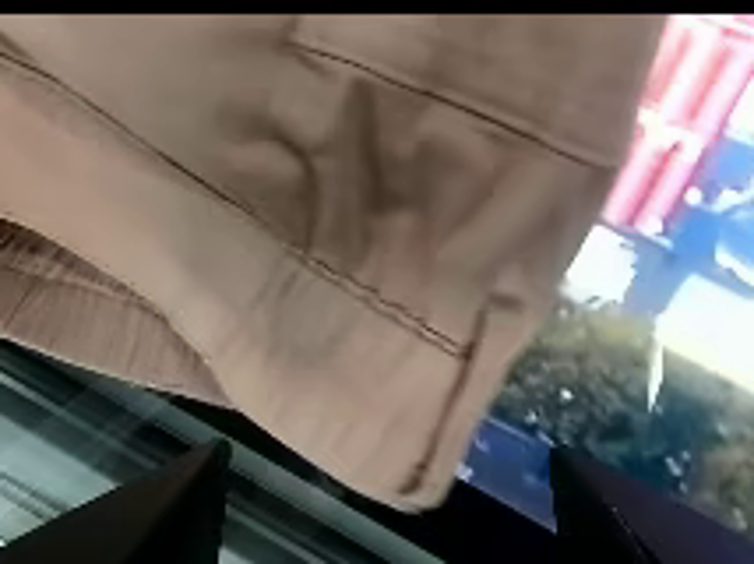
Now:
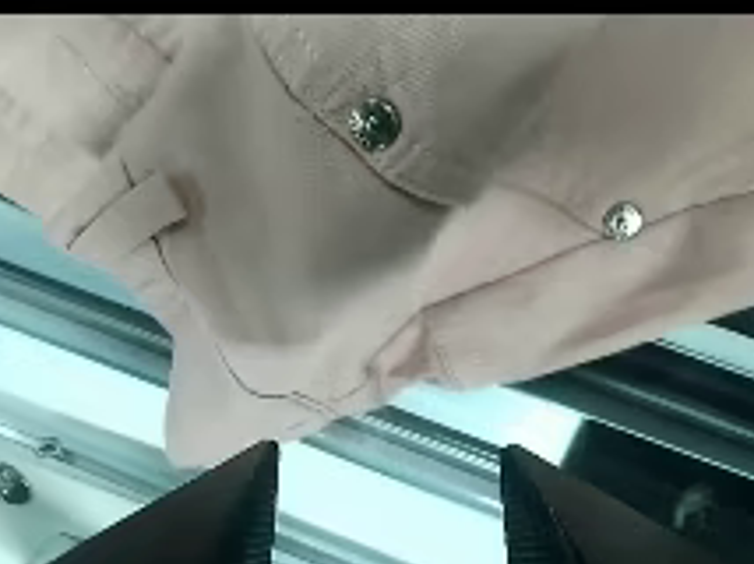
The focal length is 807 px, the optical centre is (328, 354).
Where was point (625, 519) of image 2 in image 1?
on the gripper
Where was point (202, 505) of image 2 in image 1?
on the gripper
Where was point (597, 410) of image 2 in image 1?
out of view
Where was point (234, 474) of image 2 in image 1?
on the gripper
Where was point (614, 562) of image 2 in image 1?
on the gripper
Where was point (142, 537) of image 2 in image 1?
on the gripper
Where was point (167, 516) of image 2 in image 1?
on the gripper
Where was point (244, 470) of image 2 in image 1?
on the gripper
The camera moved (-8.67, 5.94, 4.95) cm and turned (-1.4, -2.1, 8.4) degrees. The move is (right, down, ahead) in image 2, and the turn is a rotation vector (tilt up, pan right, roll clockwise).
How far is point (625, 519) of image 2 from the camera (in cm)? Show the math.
Same point in image 1: it moves with the camera, so can't triangulate
Depth by eye ≈ 13.2 cm
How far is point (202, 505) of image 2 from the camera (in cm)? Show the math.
Same point in image 1: it moves with the camera, so can't triangulate
Depth by eye ≈ 13.4 cm
